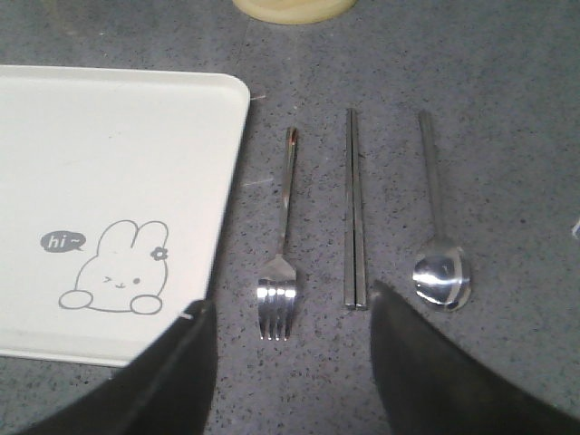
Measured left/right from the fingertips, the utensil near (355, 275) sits 41 mm to the right.
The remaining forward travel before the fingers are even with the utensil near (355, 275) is 162 mm.
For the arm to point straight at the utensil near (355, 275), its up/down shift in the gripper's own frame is 75 mm down.
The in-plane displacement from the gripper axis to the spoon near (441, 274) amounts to 97 mm to the right and 73 mm down.
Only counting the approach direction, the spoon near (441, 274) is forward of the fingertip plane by 163 mm.
